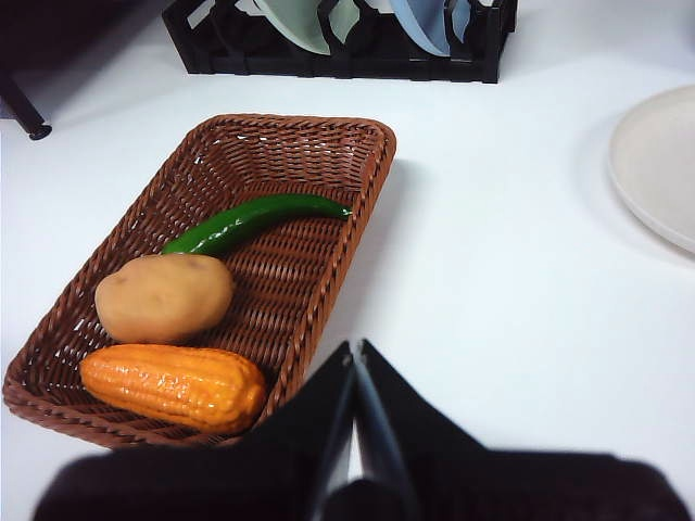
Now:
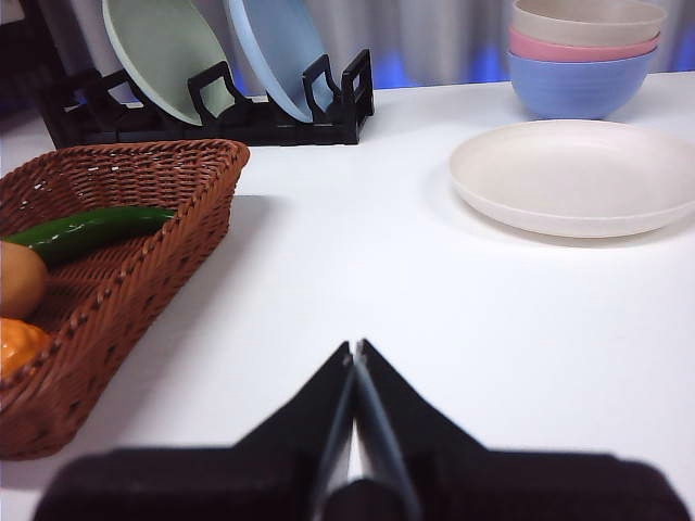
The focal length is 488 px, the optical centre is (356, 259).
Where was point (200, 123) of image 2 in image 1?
[328, 52]
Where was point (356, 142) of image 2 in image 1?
[496, 80]
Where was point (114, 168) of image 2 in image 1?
[262, 139]
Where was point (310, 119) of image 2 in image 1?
[446, 54]
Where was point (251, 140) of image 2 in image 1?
[380, 72]
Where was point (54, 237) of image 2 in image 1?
[224, 229]
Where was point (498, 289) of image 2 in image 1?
[649, 324]
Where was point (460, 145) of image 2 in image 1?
[624, 117]
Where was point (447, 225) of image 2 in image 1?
[599, 225]
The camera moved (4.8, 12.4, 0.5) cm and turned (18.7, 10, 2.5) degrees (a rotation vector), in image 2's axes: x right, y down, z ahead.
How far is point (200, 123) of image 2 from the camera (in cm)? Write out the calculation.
In image 1: (328, 52)
Lens distortion: small
Without the rotation = (328, 52) rotated by (-18.7, -10, -2.5) degrees = (240, 223)
Disparity in y = 223 − 123 = 100 px
Pixels from centre = 223 − 259 = -36 px
Depth = (focal length × move down − pixels from centre × move ahead) / disparity = (488 × 12.4 − (-36) × 0.5) / 100 = (6051.2 − (-18)) / 100 = 6069.2 / 100 = 60.7 cm
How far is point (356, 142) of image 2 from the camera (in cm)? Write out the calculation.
In image 1: (496, 80)
Lens distortion: small
Without the rotation = (496, 80) rotated by (-18.7, -10, -2.5) degrees = (397, 246)
Disparity in y = 246 − 142 = 104 px
Pixels from centre = 246 − 259 = -13 px
Depth = (focal length × move down − pixels from centre × move ahead) / disparity = (488 × 12.4 − (-13) × 0.5) / 104 = (6051.2 − (-6.5)) / 104 = 6057.7 / 104 = 58.2 cm
